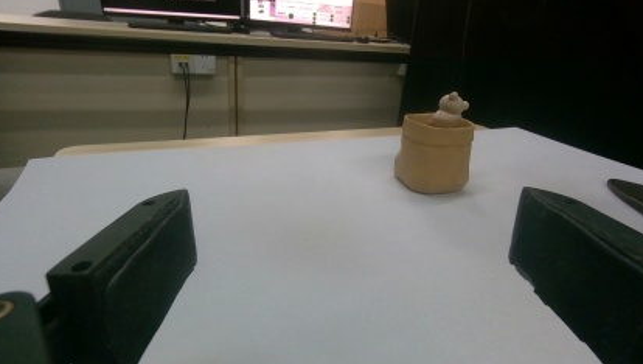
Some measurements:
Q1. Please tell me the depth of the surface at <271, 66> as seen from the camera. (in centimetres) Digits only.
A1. 150.8

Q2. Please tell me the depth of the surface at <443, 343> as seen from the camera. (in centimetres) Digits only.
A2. 19.8

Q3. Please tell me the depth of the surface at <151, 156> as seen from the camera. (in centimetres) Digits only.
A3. 40.0

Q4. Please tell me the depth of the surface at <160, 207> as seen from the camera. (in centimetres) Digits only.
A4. 8.0

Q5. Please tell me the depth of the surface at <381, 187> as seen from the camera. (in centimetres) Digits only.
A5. 38.1

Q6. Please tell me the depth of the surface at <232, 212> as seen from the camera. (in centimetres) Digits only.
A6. 30.6

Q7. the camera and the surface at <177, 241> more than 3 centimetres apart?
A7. Yes

